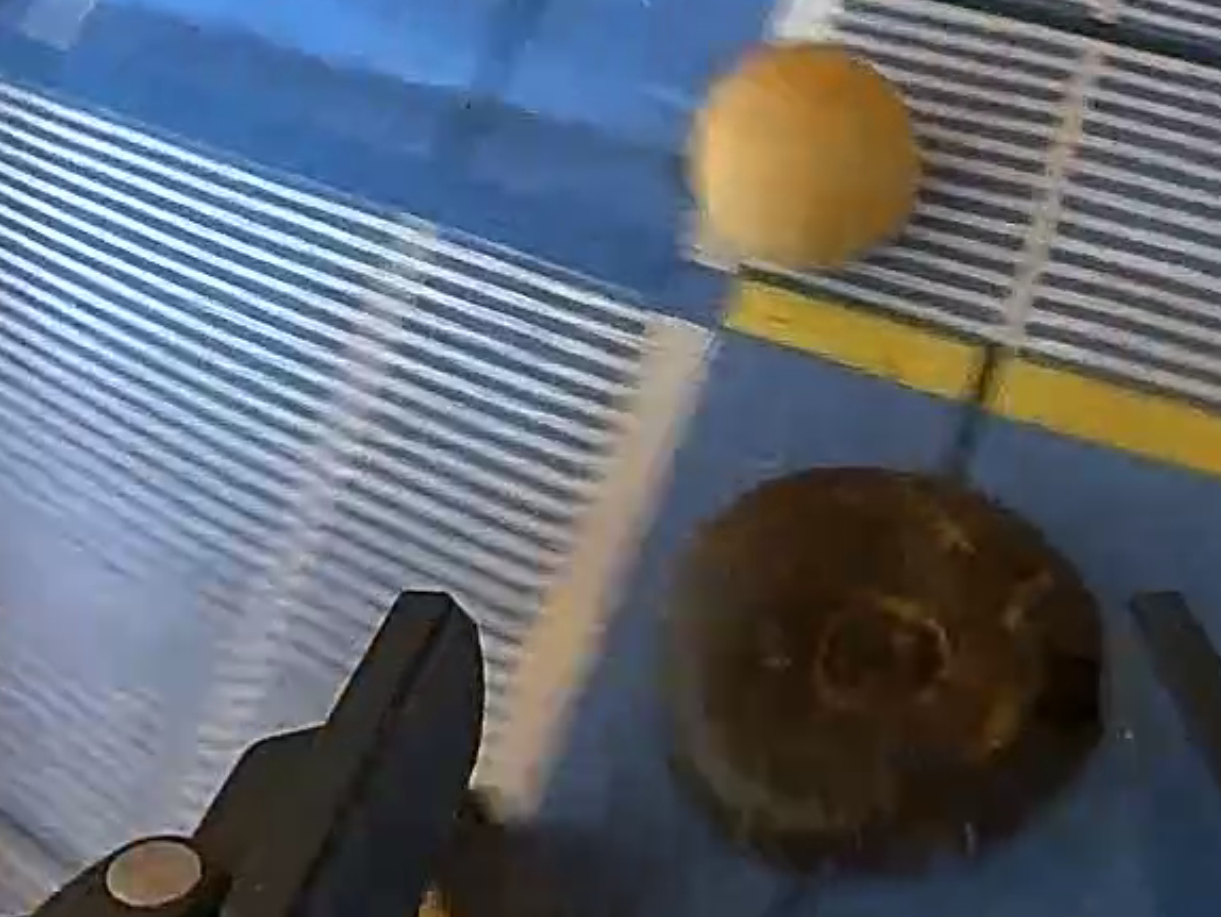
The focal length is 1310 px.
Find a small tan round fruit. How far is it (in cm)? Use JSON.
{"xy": [803, 156], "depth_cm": 14.7}
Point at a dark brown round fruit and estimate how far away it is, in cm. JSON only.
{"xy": [881, 667], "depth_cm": 12.1}
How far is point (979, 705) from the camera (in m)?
0.118
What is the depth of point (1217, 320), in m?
0.146
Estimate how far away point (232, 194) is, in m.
0.183
